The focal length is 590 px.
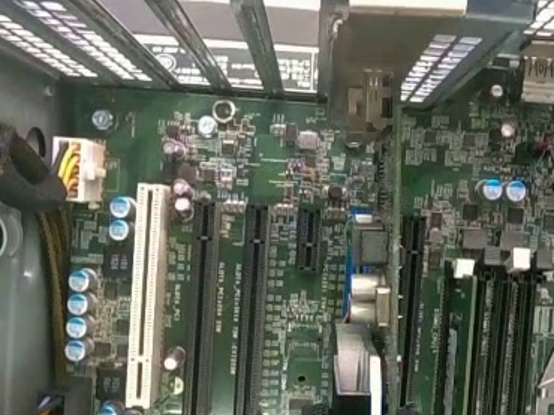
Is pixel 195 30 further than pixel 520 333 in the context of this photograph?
No

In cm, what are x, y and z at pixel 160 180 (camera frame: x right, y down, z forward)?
(-4.6, -1.0, 24.1)

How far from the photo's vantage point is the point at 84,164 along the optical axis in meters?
0.221

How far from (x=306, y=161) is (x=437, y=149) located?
2.10 inches

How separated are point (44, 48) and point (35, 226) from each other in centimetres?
7.0

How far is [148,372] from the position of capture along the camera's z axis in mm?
226

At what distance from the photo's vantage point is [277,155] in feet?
0.783

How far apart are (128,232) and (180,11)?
0.108 metres

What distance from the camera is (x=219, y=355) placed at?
0.236 m

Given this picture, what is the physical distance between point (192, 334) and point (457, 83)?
0.137 metres

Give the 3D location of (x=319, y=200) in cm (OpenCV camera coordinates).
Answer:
(1.7, -0.3, 23.7)

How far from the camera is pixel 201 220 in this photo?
23.2 cm

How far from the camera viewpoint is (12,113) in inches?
8.28

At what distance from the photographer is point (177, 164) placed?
0.240 m

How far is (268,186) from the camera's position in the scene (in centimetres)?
23.9

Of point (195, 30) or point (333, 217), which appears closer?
point (195, 30)

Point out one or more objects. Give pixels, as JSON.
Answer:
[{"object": "card", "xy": [361, 322]}]
